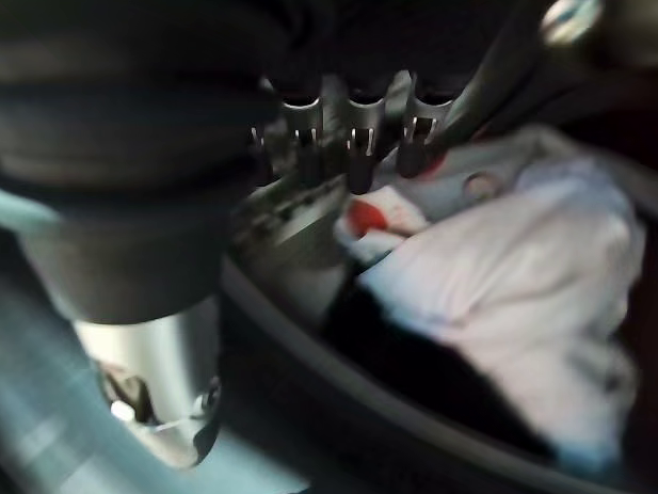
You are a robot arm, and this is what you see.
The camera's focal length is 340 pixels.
The distance between the lens and point column 142, row 359 is 6.7 cm.
Measured from the camera, point column 281, row 411 sits behind point column 172, row 341 by 6.1 cm.
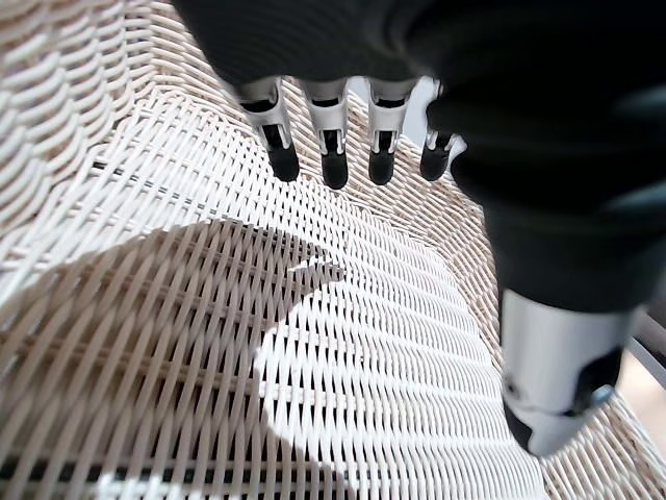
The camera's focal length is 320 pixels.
The distance between the lens and point column 335, row 28 is 6.1 cm.
Measured from the camera, point column 607, row 408 sits behind point column 68, row 42 by 8.6 cm.
